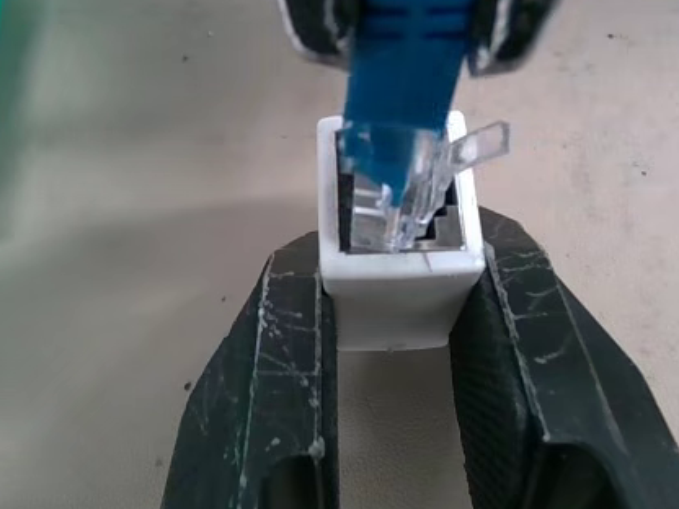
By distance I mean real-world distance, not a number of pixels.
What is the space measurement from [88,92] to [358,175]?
0.258 feet

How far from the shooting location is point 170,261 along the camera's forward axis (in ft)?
0.349

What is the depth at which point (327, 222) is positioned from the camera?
7.5cm

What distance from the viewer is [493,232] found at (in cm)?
8.5

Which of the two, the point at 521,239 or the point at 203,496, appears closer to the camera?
the point at 203,496

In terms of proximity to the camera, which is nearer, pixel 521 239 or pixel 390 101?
pixel 390 101

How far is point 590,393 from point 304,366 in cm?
2.8

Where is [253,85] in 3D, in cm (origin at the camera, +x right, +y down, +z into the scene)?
(-1.6, -3.1, 11.6)

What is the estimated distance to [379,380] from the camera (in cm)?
9.2

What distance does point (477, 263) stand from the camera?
0.074m

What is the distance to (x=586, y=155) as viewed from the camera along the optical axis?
0.108 m

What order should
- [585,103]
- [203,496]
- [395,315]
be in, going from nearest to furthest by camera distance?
[203,496] < [395,315] < [585,103]

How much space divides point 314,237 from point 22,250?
0.056 meters

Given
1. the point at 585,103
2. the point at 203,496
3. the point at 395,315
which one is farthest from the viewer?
the point at 585,103

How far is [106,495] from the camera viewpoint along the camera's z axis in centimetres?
9.5

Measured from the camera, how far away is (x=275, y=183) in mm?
109

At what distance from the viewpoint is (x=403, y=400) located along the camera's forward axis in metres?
0.090

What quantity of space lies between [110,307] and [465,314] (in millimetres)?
58

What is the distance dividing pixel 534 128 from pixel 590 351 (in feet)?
0.180

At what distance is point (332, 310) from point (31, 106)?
81mm

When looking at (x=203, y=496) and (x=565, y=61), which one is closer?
(x=203, y=496)

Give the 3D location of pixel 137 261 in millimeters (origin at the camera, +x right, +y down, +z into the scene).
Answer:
(-34, 1, 107)

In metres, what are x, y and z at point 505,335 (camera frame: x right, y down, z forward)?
(0.017, 0.008, 0.068)
